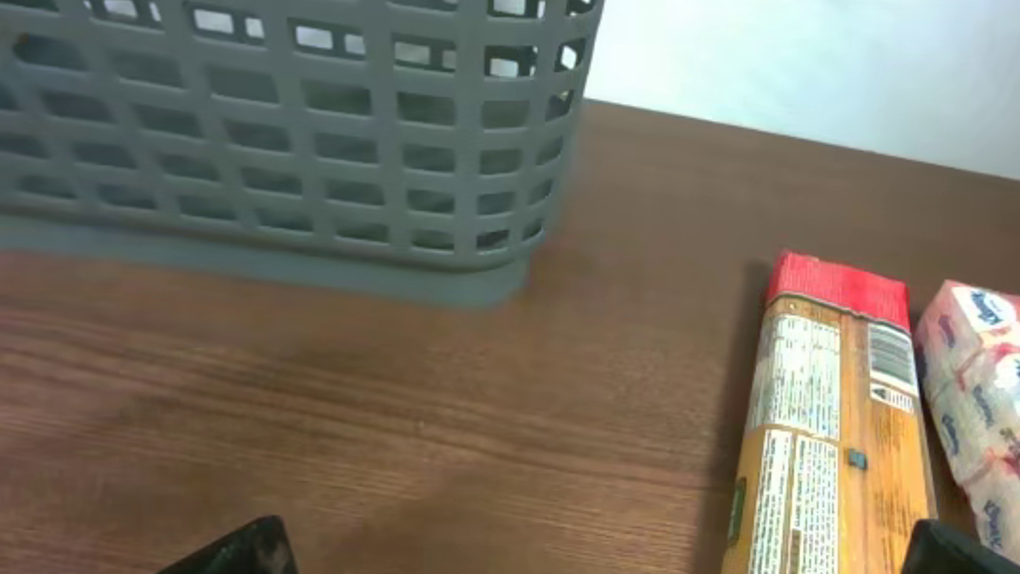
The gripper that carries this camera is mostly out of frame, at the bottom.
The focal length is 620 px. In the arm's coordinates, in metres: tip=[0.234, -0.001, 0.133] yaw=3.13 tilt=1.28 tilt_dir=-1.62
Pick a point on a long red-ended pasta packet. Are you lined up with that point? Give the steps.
Long red-ended pasta packet: at (831, 497)
Going straight down, the gripper lands: below the image
Offset right in the image ≈ 0.111 m
Offset up in the image ≈ 0.093 m
Image right, in the arm's axes = (cos(yaw), sin(yaw)) = (cos(3.13), sin(3.13)) = (-1.000, 0.012)
Image up, in the arm's axes = (-sin(yaw), cos(yaw)) = (-0.012, -1.000)
Move = offset right × image right + offset up × image up = 0.111 × (-1.000, 0.012) + 0.093 × (-0.012, -1.000) = (-0.112, -0.092) m
Goal = tip + move = (0.234, -0.001) + (-0.112, -0.092) = (0.122, -0.093) m
Distance to move = √((-0.112)² + (-0.092)²) = 0.145 m
Lined up (within 0.02 m)? 0.145 ≥ 0.02, so no
